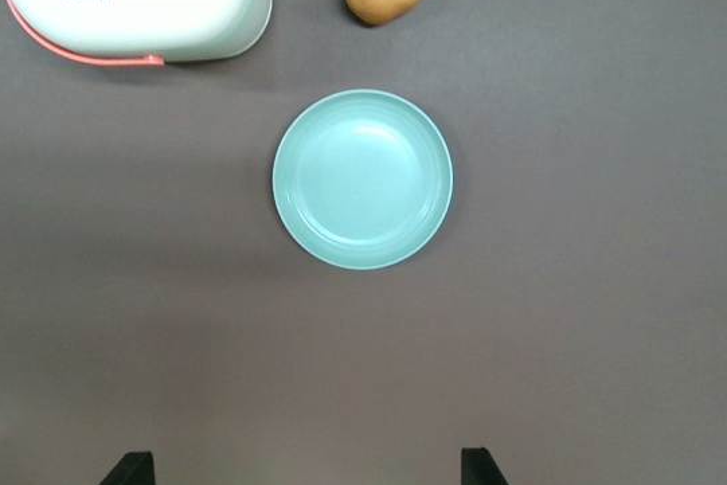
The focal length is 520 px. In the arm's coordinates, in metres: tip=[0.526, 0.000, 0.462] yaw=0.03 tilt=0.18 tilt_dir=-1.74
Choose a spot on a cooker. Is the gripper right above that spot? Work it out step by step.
Cooker: pixel (139, 3)
Spot straight below the gripper: (352, 190)
Error right in the image: about -0.149 m
Error up in the image: about 0.171 m
Image right, in the arm's axes = (cos(yaw), sin(yaw)) = (cos(0.03), sin(0.03)) = (1.000, 0.030)
Image up, in the arm's axes = (-sin(yaw), cos(yaw)) = (-0.030, 1.000)
Move = error right * image right + error up * image up = -0.149 * (1.000, 0.030) + 0.171 * (-0.030, 1.000) = (-0.154, 0.167) m
Target = tip + move = (0.526, 0.000) + (-0.154, 0.167) = (0.372, 0.167) m
Distance to move = sqrt((-0.154)^2 + 0.167^2) = 0.227 m
Lined up (within 0.02 m)? 0.227 >= 0.02, so no
